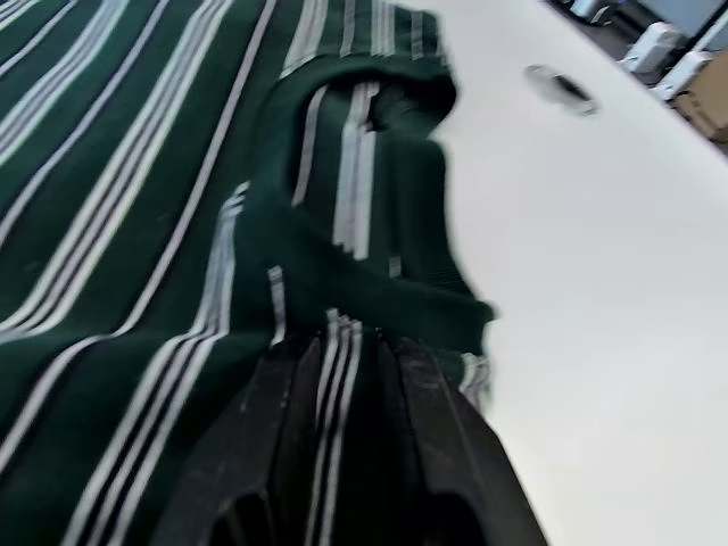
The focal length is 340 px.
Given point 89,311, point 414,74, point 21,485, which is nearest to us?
point 21,485

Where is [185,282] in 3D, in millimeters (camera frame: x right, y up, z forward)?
(-53, 5, 105)

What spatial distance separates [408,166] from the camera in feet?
0.46

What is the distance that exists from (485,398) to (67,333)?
11.9cm

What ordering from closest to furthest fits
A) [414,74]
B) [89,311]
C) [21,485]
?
[21,485] < [89,311] < [414,74]

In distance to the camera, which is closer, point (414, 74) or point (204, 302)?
point (204, 302)

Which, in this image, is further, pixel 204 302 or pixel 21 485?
pixel 204 302

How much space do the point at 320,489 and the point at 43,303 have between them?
0.09 m

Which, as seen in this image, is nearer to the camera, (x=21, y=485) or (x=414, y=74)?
(x=21, y=485)

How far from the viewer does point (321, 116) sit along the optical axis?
143 mm

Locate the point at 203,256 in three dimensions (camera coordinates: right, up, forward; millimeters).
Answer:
(-50, 13, 110)

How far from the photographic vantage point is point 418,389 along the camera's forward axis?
0.07 m

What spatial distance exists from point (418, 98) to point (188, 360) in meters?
0.16

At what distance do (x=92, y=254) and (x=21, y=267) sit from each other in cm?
1.7

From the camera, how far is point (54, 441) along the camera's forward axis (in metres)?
0.07

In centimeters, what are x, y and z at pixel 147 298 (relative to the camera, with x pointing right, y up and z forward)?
(-6.2, 0.0, 10.1)

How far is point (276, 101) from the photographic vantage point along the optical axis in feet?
0.47

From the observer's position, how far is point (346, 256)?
0.360 feet

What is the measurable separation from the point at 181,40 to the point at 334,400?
169mm

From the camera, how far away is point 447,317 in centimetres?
11.1

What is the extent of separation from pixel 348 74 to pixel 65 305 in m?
0.15

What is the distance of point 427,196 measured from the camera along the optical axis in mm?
135

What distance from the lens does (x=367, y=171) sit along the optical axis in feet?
0.44
